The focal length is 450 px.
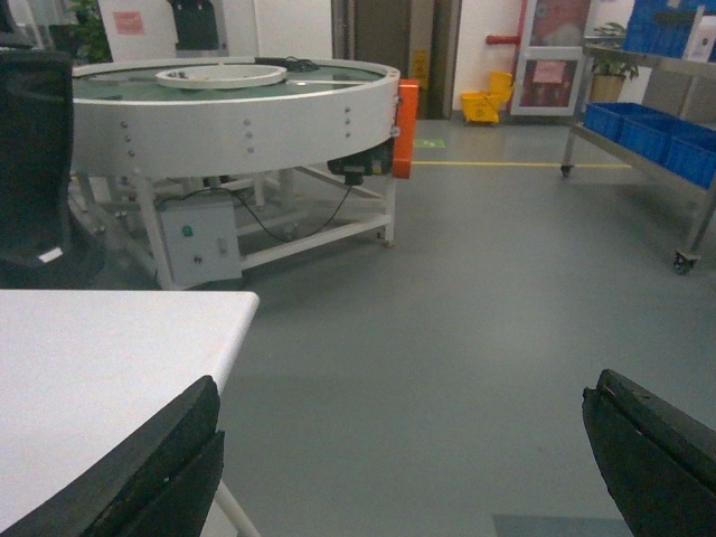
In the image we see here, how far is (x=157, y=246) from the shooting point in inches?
64.95

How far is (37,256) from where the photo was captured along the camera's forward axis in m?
1.116

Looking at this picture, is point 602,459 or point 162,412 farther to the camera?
point 602,459

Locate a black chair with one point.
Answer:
(33, 169)

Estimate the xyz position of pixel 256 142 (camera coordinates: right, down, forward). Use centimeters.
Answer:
(-38.1, -46.8, 153.1)

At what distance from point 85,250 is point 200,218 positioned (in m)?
0.438

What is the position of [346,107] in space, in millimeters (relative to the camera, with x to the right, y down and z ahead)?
(-86, -643, 1681)

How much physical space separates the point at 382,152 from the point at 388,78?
31.2 centimetres

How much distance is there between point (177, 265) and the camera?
171.7 centimetres

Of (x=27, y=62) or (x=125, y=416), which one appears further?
(x=27, y=62)

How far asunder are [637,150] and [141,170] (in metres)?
2.611

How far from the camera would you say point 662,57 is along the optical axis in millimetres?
2391

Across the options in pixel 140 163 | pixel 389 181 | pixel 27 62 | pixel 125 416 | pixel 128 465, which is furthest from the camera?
pixel 389 181

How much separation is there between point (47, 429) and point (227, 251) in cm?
139.0

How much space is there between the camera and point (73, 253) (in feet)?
4.019

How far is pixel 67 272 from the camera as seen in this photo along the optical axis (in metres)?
1.192

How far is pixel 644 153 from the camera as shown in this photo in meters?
2.574

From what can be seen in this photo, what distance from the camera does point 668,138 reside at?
7.805ft

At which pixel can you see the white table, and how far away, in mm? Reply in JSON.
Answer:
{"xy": [100, 369], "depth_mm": 481}
